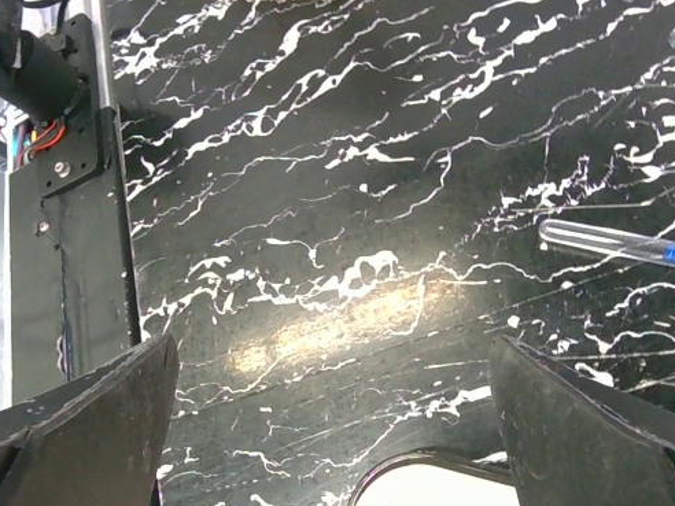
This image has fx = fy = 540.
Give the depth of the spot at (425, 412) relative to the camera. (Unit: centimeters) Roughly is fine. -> 31
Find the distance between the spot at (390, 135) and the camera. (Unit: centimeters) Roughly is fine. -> 38
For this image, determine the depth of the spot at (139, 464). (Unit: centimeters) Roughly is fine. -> 12
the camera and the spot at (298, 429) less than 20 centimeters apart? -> No
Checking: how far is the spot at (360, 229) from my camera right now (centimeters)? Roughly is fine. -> 37
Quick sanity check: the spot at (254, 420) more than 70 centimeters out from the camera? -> No
